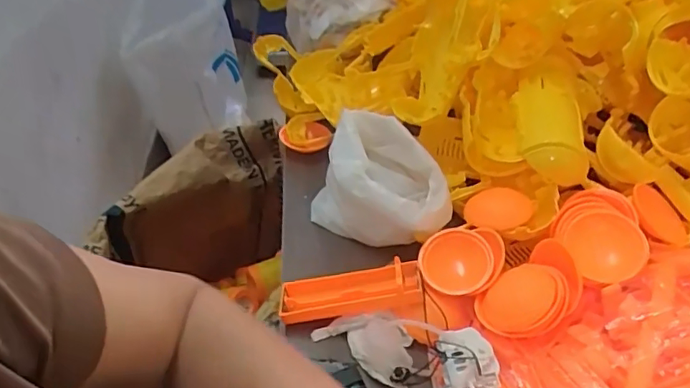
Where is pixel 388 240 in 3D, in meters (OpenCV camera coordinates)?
(0.038, 0.040, 0.477)

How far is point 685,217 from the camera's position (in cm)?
43.3

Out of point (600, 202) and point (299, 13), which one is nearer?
point (600, 202)

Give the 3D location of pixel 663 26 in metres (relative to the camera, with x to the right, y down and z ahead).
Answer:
(0.260, -0.138, 0.448)

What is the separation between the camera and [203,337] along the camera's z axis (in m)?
0.318

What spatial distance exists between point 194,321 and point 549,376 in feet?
0.775

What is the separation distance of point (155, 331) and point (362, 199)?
196 mm

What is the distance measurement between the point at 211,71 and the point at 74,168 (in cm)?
53.9

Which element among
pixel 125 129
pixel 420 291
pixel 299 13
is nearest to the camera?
pixel 420 291

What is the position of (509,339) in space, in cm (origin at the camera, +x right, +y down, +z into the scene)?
(11.8, 10.5, 39.5)

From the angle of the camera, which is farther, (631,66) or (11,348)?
(631,66)

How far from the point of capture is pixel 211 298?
0.341 meters

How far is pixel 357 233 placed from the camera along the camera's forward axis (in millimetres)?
486

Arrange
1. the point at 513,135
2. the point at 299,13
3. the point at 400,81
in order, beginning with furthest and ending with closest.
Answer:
the point at 299,13 → the point at 400,81 → the point at 513,135

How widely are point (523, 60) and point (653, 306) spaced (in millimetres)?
246

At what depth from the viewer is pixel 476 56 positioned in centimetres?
46.3

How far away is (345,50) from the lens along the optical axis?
639 mm

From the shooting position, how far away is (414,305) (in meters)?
0.414

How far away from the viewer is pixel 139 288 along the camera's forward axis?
1.082ft

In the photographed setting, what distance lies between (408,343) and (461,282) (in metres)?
0.062

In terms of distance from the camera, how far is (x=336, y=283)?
442mm

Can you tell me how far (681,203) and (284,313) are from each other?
0.324 metres

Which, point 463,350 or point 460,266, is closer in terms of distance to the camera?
point 463,350
